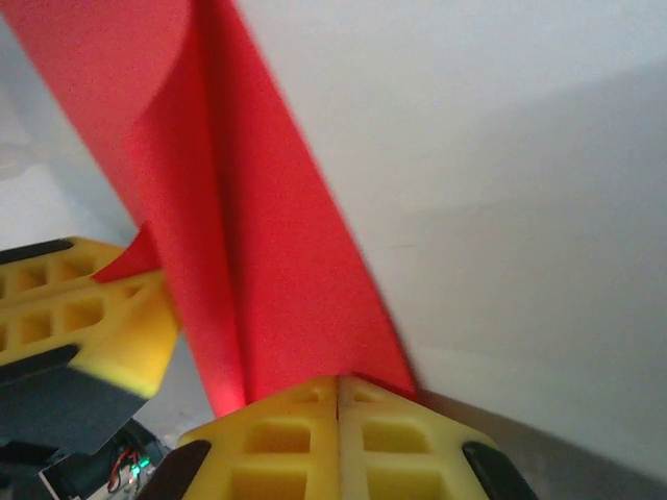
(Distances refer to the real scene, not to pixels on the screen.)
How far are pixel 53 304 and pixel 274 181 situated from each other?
8.2 centimetres

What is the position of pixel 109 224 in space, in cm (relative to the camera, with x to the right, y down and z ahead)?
(-9.4, -1.1, 17.2)

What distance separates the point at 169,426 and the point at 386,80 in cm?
30.2

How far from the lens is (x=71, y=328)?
0.378 ft

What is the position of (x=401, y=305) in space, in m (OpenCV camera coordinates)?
(0.013, 0.011, 0.078)

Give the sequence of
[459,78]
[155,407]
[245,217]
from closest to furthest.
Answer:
[459,78]
[245,217]
[155,407]

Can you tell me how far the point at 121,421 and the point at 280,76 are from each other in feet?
0.394

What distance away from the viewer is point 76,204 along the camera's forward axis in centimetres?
19.2

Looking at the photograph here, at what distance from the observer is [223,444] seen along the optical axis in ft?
0.208

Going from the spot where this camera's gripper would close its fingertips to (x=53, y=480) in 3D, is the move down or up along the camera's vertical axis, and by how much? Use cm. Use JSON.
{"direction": "down", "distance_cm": 18.3}

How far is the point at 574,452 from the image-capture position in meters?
0.067

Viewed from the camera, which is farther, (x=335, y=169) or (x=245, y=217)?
(x=245, y=217)

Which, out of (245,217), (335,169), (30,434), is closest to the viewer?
(335,169)

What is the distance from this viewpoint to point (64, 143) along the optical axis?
163mm

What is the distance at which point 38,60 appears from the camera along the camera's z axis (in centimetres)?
13.9

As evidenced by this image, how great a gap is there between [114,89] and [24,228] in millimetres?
268

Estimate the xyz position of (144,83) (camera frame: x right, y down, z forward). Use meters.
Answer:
(-0.048, -0.042, 0.103)

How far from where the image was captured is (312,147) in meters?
0.074

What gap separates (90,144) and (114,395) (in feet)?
0.286

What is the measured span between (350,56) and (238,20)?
0.025 metres

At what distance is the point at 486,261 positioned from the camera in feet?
0.203

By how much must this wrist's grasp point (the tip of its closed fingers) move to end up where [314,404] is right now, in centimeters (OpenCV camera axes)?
(-0.5, -0.5, -1.8)

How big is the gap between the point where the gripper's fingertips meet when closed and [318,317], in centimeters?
1.9

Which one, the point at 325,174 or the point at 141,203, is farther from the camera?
the point at 141,203

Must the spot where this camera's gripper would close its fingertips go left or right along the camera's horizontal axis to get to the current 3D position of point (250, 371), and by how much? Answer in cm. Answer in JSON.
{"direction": "left", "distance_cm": 2.7}

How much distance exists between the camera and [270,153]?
8.0cm

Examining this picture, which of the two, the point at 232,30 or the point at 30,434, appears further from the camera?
the point at 30,434
